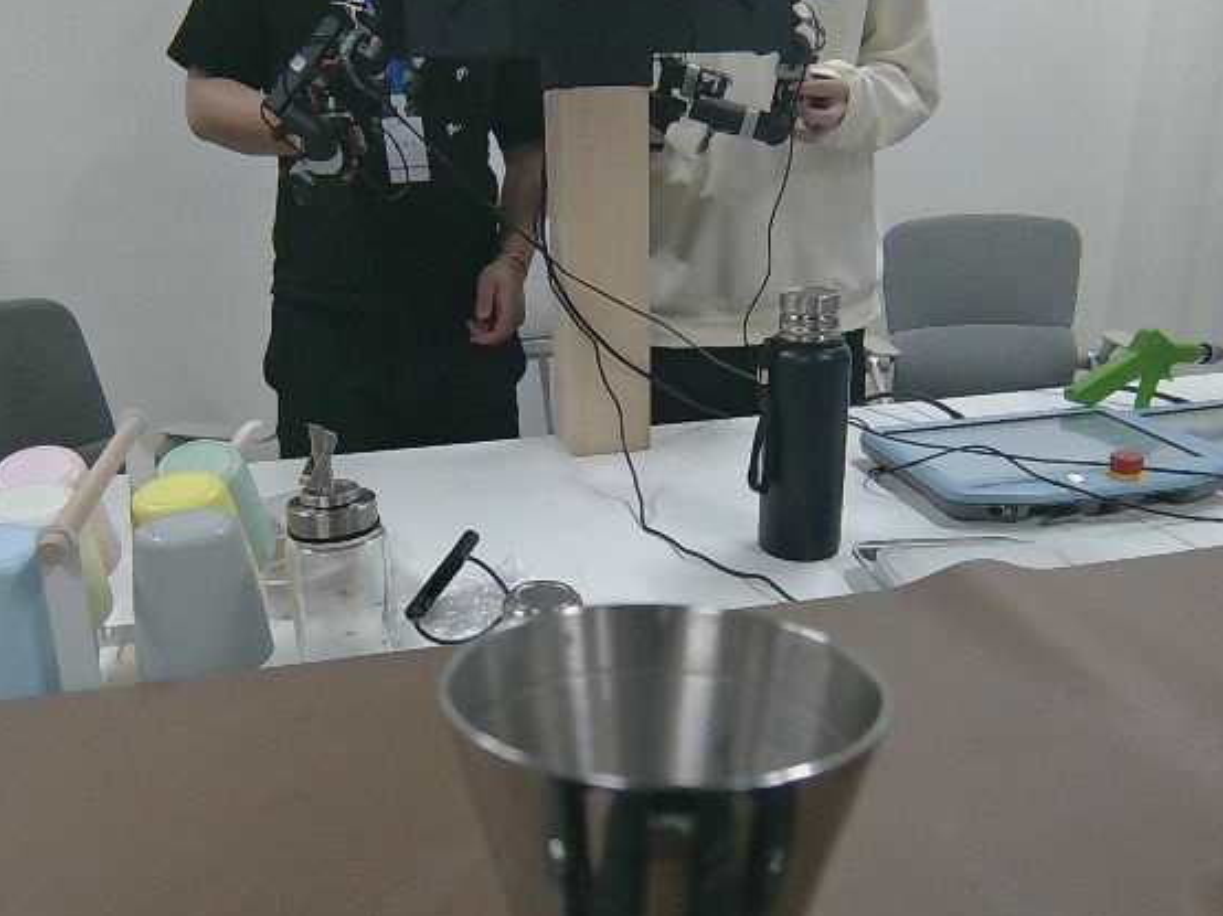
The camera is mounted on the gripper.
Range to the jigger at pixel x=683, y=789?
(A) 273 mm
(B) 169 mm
(B) 169 mm
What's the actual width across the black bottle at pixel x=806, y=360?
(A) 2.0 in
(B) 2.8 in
(B) 2.8 in
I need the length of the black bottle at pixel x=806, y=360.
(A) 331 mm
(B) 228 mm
(B) 228 mm
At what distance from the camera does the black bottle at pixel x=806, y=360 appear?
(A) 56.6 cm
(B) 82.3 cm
(B) 82.3 cm
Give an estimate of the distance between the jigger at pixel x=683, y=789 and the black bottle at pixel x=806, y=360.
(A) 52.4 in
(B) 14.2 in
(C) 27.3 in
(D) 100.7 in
(C) 27.3 in
